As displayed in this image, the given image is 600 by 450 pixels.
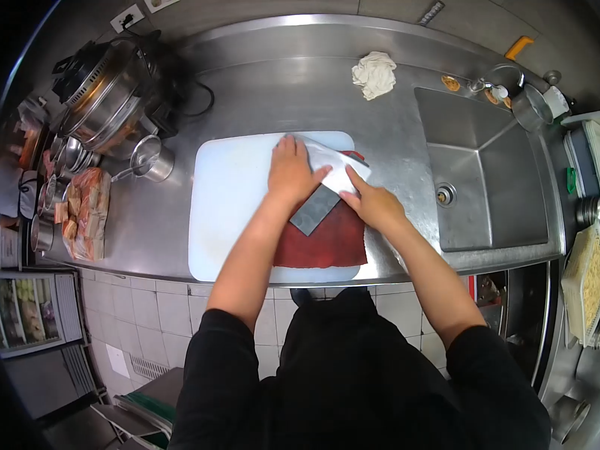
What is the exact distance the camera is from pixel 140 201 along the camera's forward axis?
599mm

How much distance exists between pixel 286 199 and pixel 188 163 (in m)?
0.377

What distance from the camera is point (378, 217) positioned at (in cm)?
40.0

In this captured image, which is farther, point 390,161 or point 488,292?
point 488,292

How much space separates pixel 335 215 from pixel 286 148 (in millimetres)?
180

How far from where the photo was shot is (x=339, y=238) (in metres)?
0.487

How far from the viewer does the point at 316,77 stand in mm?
606

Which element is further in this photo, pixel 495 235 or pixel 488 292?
pixel 488 292

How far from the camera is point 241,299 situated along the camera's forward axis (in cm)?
32.3

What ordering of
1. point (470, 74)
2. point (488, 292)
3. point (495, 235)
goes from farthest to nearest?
point (488, 292) > point (495, 235) > point (470, 74)

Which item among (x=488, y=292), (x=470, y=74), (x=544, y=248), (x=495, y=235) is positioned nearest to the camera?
(x=544, y=248)

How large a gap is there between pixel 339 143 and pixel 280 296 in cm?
111.8

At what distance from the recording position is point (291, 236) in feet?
1.619

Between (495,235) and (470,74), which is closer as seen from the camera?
(470,74)

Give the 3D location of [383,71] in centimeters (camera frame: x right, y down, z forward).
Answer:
(23.8, -47.4, 55.7)

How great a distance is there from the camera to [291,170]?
42.9 centimetres

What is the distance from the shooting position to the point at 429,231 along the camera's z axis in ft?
1.650

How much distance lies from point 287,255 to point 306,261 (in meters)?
0.041

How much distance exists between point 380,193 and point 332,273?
19.7 centimetres

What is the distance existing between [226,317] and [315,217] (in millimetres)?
270

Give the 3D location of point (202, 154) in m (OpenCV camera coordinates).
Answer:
(-0.259, -0.182, 0.547)

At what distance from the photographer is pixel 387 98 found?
1.871 ft

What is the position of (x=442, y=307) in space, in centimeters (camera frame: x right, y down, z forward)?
(21.9, 13.1, 29.4)
